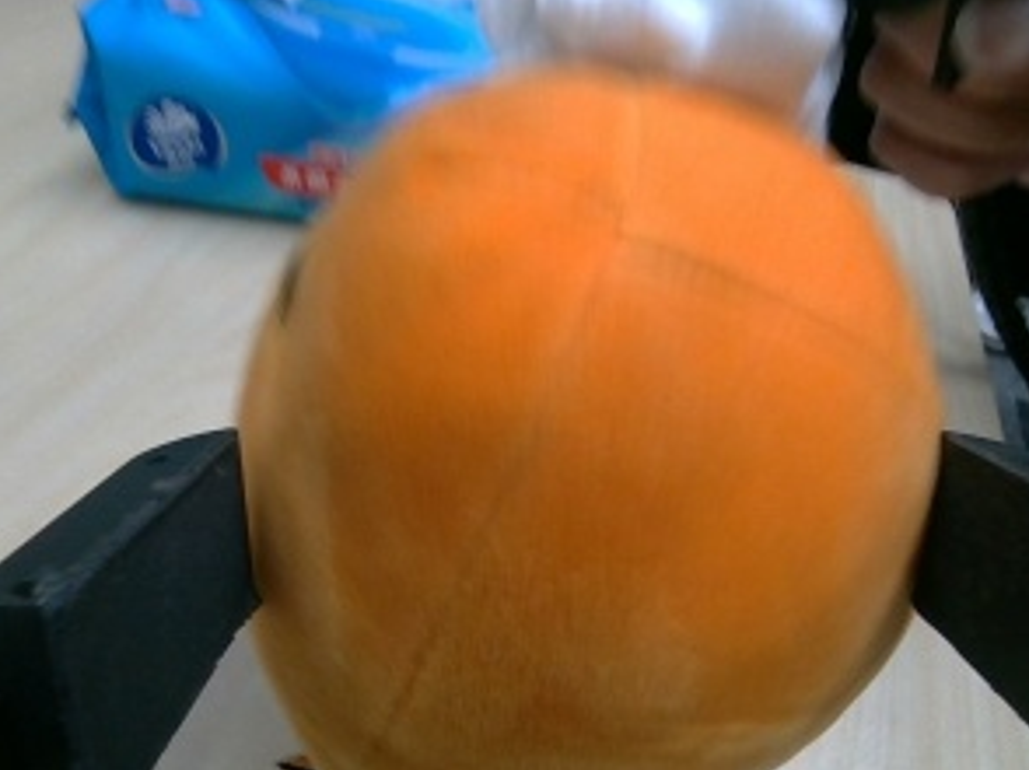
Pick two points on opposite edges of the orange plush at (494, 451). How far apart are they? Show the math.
Real span ≈ 8.0 cm
Endpoints: (243, 451), (932, 451)
Span in the image = 932 - 243 = 689 px
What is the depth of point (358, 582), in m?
0.075
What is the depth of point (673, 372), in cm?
6.7
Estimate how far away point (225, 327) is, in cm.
24.9
